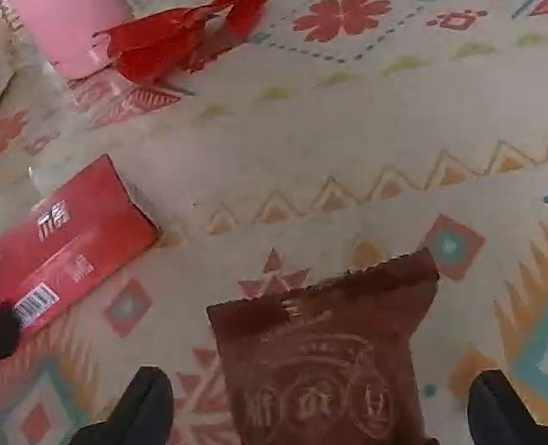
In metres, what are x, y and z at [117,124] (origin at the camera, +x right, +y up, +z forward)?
(-0.087, 0.054, 0.272)

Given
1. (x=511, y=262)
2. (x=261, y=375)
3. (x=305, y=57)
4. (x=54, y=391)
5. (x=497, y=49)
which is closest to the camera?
(x=261, y=375)

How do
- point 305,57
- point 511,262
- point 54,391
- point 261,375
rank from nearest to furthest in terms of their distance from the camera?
point 261,375
point 511,262
point 54,391
point 305,57

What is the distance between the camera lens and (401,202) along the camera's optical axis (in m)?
0.170

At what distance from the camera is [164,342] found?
168 millimetres

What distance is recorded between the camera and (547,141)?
0.163 metres

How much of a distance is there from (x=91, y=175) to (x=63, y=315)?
0.188 ft

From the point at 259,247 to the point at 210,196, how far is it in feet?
0.127

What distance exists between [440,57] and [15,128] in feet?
0.922

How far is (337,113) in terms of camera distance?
21.0cm

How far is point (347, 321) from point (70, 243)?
11.4 centimetres

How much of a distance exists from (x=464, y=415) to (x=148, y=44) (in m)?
0.255

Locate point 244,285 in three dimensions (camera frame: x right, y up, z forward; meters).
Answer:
(-0.010, -0.021, 0.171)

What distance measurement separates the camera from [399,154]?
184mm

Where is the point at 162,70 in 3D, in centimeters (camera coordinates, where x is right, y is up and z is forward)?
(-6.5, 8.7, 28.4)

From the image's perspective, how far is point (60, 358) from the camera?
18.0 cm

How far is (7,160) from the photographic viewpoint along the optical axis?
0.986 ft

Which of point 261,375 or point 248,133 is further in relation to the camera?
point 248,133

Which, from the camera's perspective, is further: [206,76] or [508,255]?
[206,76]

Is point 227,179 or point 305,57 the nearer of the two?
point 227,179

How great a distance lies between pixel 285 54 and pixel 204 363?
16.6cm

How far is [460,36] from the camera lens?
0.718ft

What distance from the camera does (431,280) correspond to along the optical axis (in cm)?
11.9
